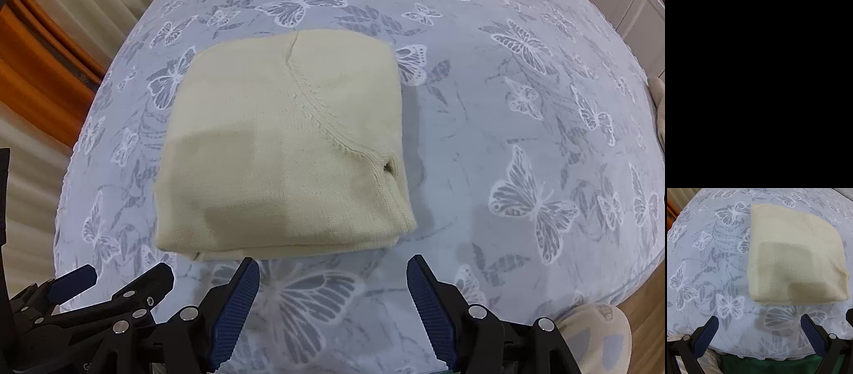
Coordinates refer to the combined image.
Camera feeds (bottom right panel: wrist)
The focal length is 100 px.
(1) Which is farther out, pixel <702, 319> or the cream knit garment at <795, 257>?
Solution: pixel <702, 319>
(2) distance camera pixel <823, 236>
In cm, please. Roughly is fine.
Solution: around 19 centimetres
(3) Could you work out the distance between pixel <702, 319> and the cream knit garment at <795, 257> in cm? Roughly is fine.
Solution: around 24 centimetres
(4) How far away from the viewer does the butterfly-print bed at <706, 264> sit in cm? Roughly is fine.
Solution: around 24 centimetres
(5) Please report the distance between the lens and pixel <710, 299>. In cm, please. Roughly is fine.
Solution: around 22 centimetres
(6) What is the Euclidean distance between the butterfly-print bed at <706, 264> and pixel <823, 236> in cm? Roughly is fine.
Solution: around 30 centimetres
